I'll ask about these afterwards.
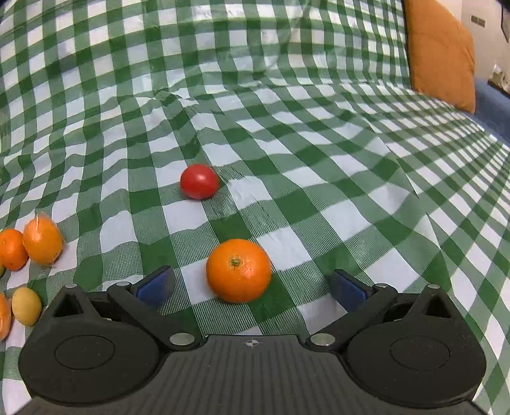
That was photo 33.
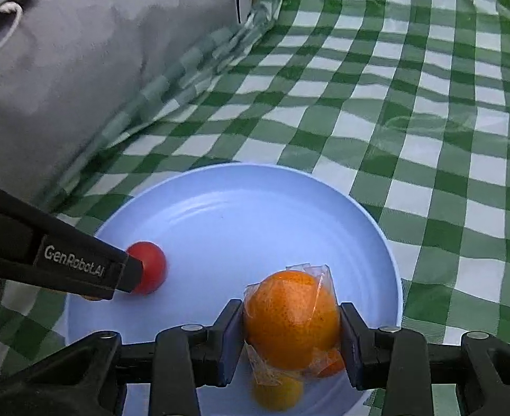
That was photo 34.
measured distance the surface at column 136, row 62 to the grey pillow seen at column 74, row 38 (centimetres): 7.5
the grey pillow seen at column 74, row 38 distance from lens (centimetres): 28.6
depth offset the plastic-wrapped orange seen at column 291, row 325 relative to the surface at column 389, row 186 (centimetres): -16.8
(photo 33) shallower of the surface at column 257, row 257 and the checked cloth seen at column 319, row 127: surface at column 257, row 257
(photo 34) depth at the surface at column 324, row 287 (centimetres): 13.1
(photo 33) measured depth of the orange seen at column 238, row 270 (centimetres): 12.2
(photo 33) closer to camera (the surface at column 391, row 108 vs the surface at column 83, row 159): surface at column 83, row 159
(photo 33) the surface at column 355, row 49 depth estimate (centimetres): 41.8
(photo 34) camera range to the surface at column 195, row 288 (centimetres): 23.9
